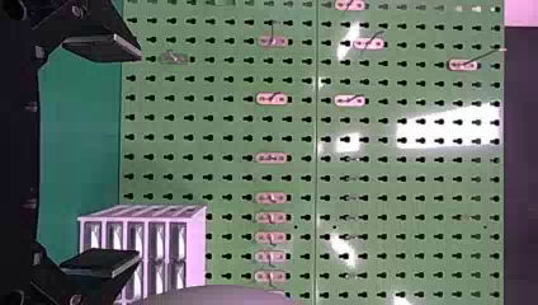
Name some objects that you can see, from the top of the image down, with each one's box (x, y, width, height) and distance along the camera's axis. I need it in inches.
1. green pegboard: [121, 0, 383, 305]; 27.2 in
2. pink pegboard hook: [258, 36, 31, 11]; 27.3 in
3. pink pegboard hook: [354, 37, 30, 14]; 27.5 in
4. pink pegboard hook: [448, 58, 30, 13]; 27.6 in
5. pink pegboard hook: [256, 92, 32, 13]; 27.1 in
6. pink pegboard hook: [335, 95, 30, 12]; 27.5 in
7. pink pegboard hook: [255, 152, 33, 12]; 27.3 in
8. pink pegboard hook: [255, 192, 33, 13]; 27.1 in
9. white drawer organizer: [79, 205, 127, 99]; 20.9 in
10. pink pegboard hook: [256, 212, 31, 13]; 27.1 in
11. pink pegboard hook: [255, 231, 32, 14]; 27.0 in
12. pink pegboard hook: [256, 250, 31, 16]; 27.0 in
13. pink pegboard hook: [255, 269, 32, 17]; 27.0 in

